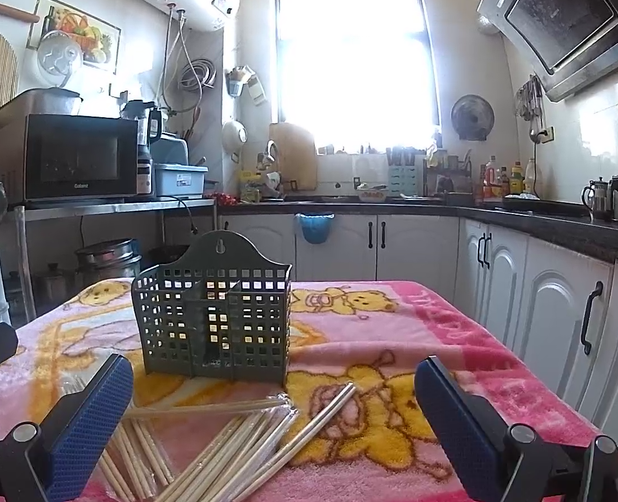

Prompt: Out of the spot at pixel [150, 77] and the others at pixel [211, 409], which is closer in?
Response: The others at pixel [211, 409] is closer to the camera.

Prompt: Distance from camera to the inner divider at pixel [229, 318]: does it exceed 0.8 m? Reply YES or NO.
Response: NO

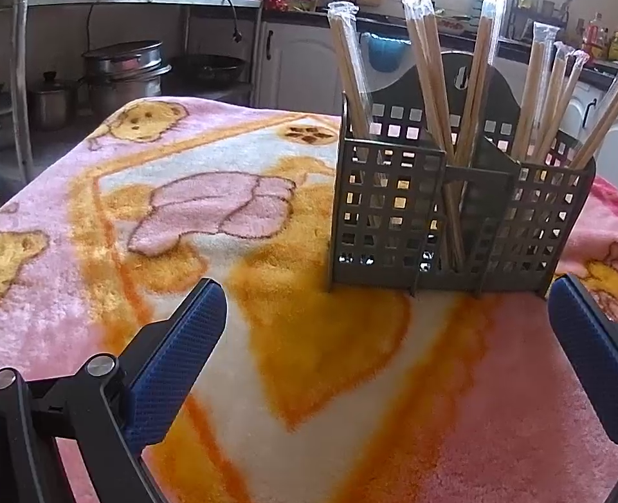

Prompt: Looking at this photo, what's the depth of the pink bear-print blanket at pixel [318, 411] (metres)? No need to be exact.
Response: The depth is 0.2 m.

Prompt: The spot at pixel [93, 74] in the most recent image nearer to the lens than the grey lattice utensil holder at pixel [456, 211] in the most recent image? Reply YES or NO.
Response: NO

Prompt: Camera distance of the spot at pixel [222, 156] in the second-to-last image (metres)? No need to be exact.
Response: 2.1 m from the camera.

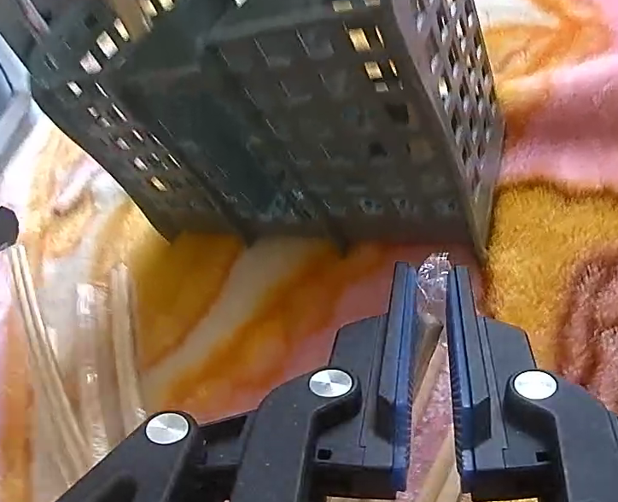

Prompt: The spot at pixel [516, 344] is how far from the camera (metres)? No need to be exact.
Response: Roughly 0.1 m.

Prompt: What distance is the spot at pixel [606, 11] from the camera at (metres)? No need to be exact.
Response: Roughly 0.2 m.

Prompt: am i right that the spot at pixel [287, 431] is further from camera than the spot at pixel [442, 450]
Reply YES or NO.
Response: NO

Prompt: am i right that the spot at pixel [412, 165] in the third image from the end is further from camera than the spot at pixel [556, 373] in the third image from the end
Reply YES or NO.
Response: YES

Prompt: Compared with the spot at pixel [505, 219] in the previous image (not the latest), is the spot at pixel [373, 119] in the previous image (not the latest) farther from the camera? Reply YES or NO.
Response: YES

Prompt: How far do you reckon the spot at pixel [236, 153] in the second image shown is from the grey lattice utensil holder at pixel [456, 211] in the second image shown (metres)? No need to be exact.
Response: I'd say 0.3 m.

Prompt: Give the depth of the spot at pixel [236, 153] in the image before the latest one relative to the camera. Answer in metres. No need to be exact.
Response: It's 0.5 m away.

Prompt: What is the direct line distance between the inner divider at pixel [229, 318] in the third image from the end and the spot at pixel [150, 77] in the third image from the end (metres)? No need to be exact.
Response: Best guess: 1.9 m.

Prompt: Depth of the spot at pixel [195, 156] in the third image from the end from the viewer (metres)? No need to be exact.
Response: Maybe 2.1 m.

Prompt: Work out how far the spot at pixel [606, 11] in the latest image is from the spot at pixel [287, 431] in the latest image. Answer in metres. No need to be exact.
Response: Best guess: 0.3 m.

